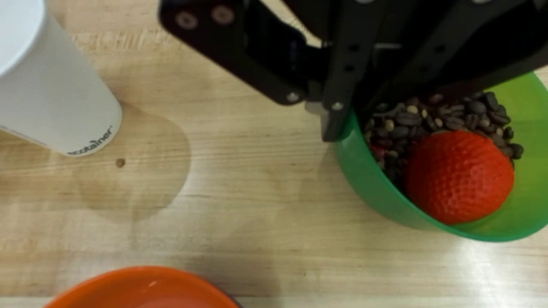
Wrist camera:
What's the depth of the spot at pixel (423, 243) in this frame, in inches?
7.7

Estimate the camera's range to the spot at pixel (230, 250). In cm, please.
20.2

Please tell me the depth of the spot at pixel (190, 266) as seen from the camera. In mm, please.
200

